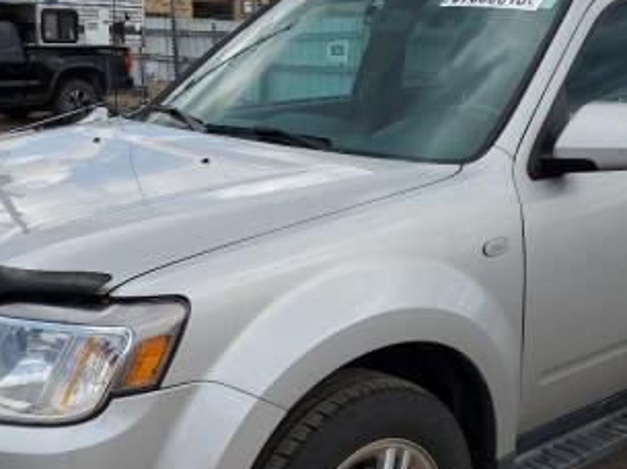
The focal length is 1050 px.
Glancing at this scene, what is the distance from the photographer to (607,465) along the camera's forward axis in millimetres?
3966

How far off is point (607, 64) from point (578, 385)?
100cm

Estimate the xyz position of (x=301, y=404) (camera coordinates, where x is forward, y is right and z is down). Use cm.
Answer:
(235, -3, 38)

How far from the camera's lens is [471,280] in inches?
105

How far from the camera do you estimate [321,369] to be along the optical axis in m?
2.32

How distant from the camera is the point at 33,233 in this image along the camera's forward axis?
91.6 inches

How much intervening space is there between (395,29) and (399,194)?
3.23 ft

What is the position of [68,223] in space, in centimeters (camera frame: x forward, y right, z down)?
(238, -55, -2)

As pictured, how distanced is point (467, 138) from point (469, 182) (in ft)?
0.71

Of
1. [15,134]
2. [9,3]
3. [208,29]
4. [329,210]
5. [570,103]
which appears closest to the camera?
[329,210]

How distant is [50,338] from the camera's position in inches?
83.6

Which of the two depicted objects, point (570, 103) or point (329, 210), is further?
point (570, 103)

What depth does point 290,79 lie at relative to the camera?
367 cm

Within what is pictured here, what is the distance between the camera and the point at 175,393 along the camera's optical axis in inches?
83.5

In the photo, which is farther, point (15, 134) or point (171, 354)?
point (15, 134)

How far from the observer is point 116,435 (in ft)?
6.79

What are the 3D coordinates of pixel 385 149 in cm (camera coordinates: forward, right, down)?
(301, 21, -24)

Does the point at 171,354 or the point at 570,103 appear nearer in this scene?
the point at 171,354

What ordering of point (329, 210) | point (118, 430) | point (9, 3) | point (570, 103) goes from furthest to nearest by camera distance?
point (9, 3) → point (570, 103) → point (329, 210) → point (118, 430)

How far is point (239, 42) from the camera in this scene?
401 centimetres

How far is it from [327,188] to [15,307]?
848 millimetres

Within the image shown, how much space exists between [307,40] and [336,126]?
65 centimetres

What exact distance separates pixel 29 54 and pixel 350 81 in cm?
1240
